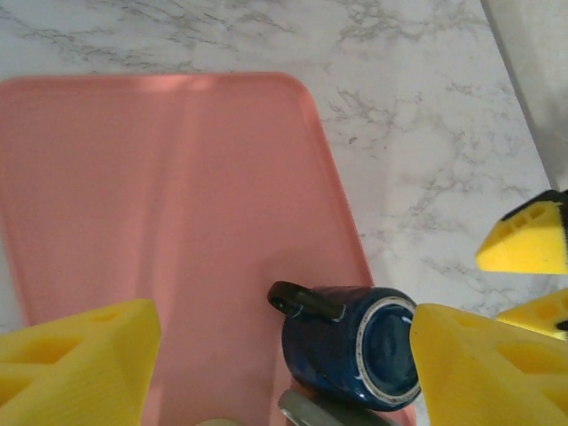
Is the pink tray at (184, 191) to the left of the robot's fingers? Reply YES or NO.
YES
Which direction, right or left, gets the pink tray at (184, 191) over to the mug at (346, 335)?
right
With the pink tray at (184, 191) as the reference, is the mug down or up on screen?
down
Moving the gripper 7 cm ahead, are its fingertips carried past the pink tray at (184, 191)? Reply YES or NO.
NO
